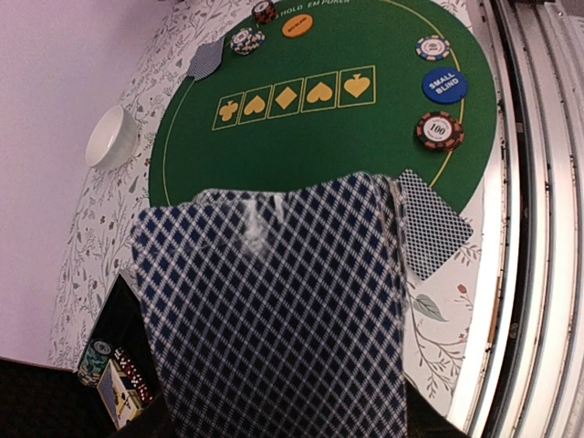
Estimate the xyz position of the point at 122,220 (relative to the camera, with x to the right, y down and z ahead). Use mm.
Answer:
(-270, 8, 454)

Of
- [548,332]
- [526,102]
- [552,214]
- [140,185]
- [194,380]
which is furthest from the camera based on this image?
[140,185]

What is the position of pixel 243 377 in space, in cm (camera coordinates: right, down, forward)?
(-1.0, 3.6, 6.2)

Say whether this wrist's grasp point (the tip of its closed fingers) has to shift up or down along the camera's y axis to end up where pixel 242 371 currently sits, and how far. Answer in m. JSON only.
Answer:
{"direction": "up", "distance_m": 0.017}

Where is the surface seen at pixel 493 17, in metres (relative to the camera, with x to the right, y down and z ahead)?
(0.262, -0.254, 0.284)

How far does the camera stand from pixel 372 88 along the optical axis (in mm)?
312

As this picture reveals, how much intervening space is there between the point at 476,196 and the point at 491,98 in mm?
106

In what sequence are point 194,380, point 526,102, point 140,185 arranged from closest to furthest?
point 194,380
point 526,102
point 140,185

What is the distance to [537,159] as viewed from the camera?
0.703 ft

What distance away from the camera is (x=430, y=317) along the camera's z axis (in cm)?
22.6

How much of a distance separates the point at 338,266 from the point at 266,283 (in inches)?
0.61

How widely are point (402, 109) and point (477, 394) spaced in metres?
0.276

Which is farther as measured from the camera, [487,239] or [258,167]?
[258,167]

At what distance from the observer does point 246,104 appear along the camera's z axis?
1.286 ft

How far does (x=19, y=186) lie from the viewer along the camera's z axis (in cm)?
44.3

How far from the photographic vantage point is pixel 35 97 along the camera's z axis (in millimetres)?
442

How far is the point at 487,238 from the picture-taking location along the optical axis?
0.746ft

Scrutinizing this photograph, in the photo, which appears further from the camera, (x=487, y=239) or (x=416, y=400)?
(x=487, y=239)

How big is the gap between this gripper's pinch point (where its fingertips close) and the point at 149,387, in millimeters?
323

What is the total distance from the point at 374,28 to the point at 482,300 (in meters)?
0.333

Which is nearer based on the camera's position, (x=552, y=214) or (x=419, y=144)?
(x=552, y=214)

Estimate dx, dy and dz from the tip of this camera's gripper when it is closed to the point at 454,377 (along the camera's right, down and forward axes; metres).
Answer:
(0.131, 0.077, 0.107)

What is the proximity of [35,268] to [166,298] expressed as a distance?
2.136ft

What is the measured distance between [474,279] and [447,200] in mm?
71

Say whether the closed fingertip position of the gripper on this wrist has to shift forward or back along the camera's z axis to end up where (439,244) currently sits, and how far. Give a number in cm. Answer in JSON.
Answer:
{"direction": "forward", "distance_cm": 14.2}

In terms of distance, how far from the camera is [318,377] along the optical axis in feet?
0.202

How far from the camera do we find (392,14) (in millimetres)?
331
